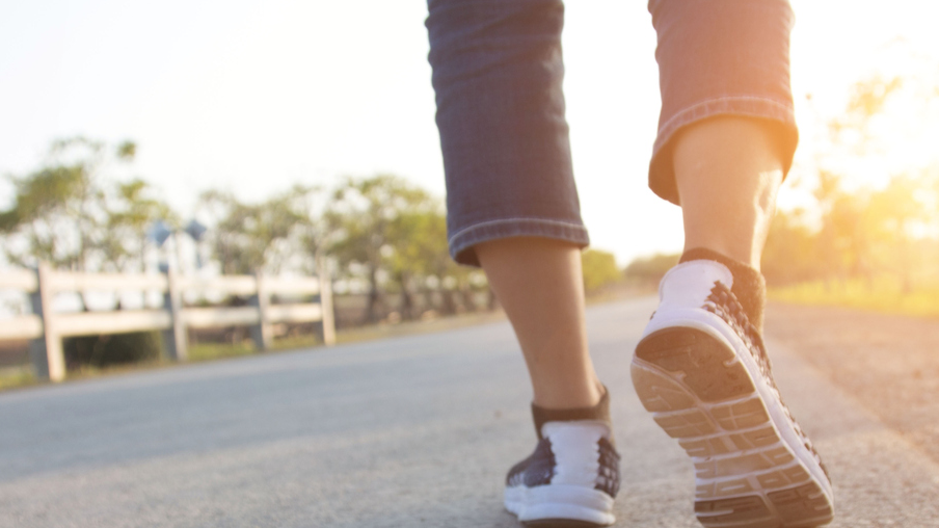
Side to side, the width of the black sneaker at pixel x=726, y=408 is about 8 cm.
